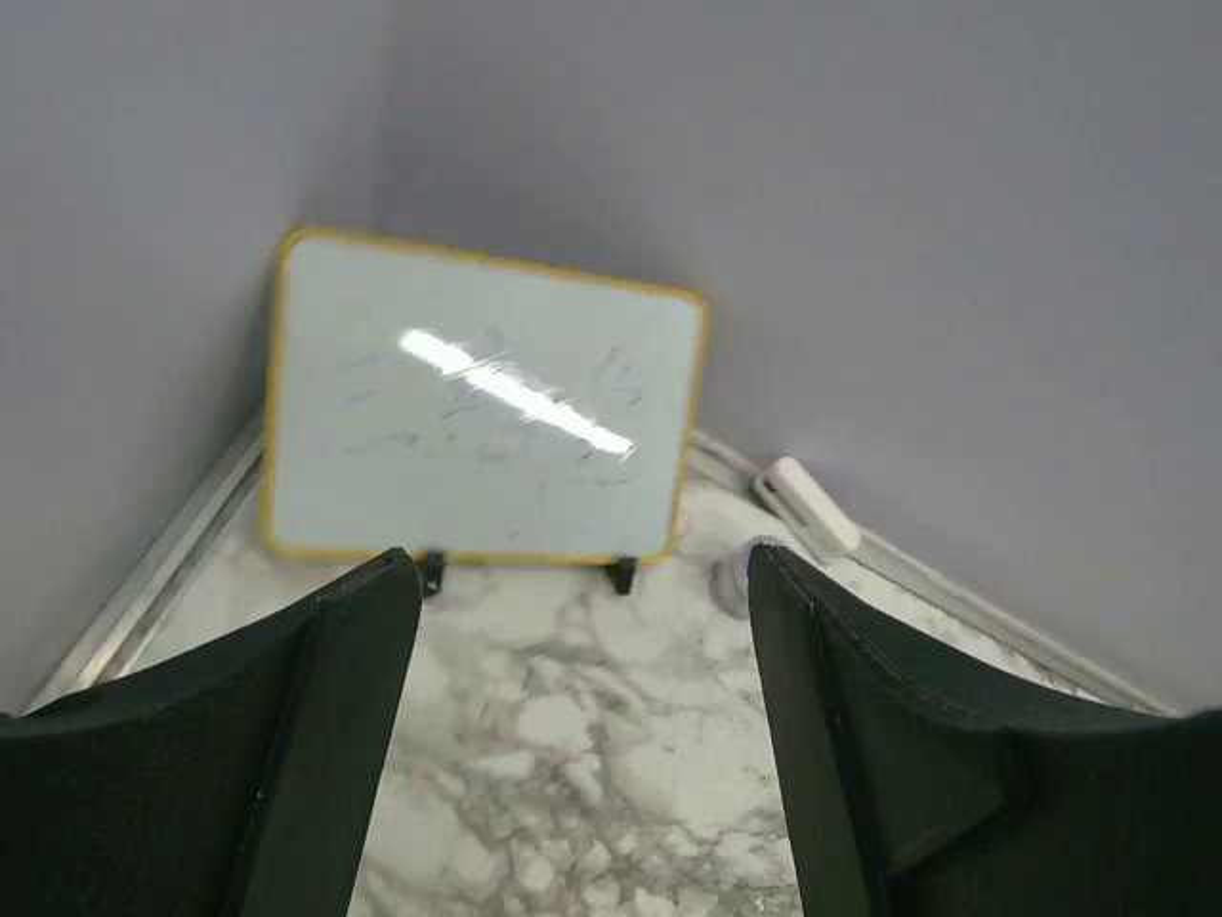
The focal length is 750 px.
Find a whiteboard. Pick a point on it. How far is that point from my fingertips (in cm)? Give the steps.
Where the fingertips would meet: pixel (581, 561), depth ~ 14.9 cm
Whiteboard: pixel (472, 405), depth ~ 52.1 cm
Forward = object depth - fingertip depth = 52.1 - 14.9 = 37.2 cm
Right of the fingertips ~ -9.4 cm
Down from the fingertips ~ -6.2 cm
Straight-line distance = sqrt(forward**2 + right**2 + down**2) = sqrt(37.2**2 + (-9.4)**2 + (-6.2)**2) = 38.9 cm
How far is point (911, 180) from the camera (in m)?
0.44
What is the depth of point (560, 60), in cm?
45.4
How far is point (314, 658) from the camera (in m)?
0.10
